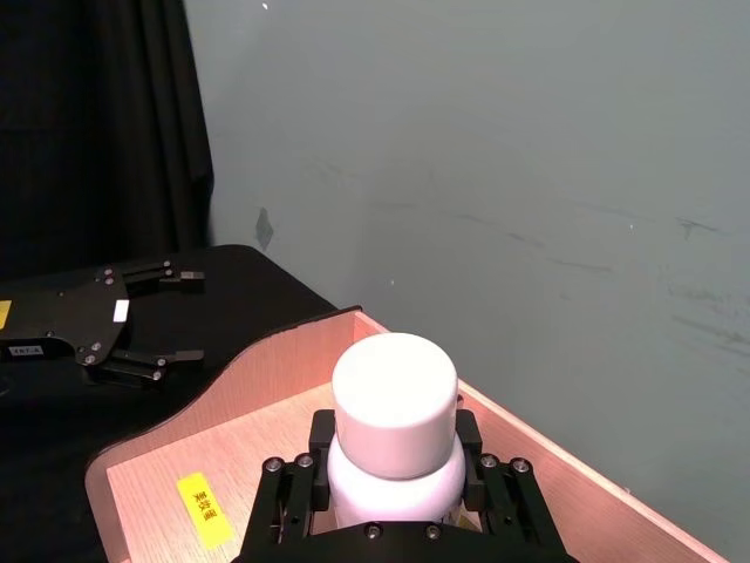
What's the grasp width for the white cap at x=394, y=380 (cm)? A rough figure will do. It's about 3 centimetres across.
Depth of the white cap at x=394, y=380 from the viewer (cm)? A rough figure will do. I'd say 12 centimetres.
